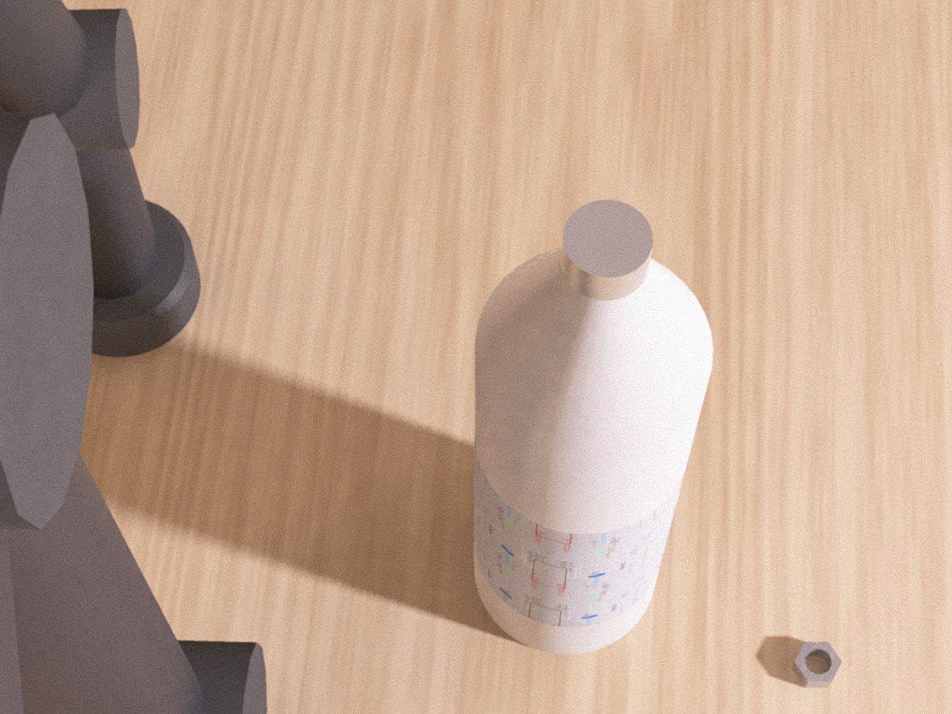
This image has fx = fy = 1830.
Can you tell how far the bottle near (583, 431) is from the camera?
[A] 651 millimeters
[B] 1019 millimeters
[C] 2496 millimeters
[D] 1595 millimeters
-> A
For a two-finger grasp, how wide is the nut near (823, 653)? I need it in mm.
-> 19 millimeters
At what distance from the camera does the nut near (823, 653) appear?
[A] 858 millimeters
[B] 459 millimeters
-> A
